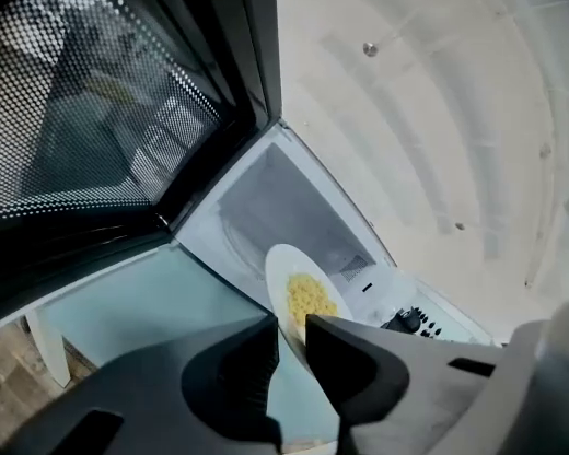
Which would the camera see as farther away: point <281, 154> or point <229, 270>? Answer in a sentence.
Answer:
It would be point <229, 270>.
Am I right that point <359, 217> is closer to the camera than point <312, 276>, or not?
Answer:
no
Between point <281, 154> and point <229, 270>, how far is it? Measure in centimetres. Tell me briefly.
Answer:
20.2 centimetres or so.
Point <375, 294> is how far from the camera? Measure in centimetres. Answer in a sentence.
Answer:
I'd estimate 28.5 centimetres.
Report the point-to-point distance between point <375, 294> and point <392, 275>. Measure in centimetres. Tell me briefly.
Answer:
approx 5.2 centimetres
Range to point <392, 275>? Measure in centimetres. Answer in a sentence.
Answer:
Its depth is about 28.4 centimetres.
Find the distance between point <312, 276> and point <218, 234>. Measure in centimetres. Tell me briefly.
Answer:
20.9 centimetres or so.
